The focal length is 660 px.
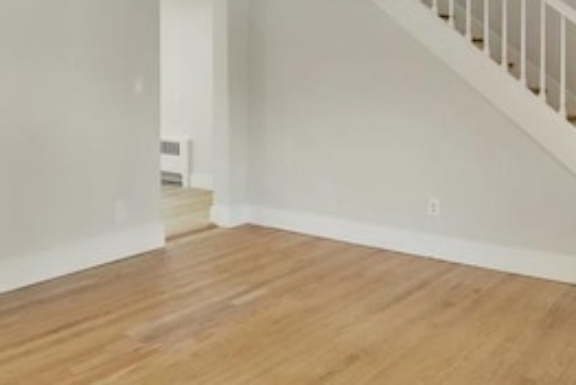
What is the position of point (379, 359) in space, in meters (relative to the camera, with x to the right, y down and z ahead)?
(0.40, 0.76, 3.44)

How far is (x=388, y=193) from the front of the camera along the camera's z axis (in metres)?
5.48

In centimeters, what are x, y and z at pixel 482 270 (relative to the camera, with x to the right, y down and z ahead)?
(129, 49, 508)

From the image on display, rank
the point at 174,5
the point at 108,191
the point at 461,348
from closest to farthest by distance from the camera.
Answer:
the point at 461,348 → the point at 108,191 → the point at 174,5

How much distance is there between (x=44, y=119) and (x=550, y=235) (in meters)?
3.43

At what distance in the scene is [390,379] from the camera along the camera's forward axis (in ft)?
10.6

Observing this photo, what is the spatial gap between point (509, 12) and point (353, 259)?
2.34m

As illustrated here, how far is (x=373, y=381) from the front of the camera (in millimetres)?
3209

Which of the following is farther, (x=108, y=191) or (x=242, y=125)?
(x=242, y=125)

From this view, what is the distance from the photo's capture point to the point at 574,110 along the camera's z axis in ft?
17.7

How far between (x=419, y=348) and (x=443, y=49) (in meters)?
2.38

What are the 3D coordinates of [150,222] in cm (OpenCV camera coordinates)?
(-107, 22, 506)

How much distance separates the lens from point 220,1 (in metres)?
5.65

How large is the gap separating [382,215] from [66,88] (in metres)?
2.68

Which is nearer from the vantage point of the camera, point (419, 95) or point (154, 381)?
point (154, 381)

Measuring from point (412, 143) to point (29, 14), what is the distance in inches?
119

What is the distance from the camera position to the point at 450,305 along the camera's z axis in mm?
4304

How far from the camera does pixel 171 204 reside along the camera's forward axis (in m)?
6.79

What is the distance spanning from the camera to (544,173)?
4.85m

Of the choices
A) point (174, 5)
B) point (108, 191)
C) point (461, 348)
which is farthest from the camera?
point (174, 5)

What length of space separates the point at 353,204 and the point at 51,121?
2.59 metres

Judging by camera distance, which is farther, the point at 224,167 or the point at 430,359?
the point at 224,167

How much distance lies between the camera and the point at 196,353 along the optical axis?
3.35m
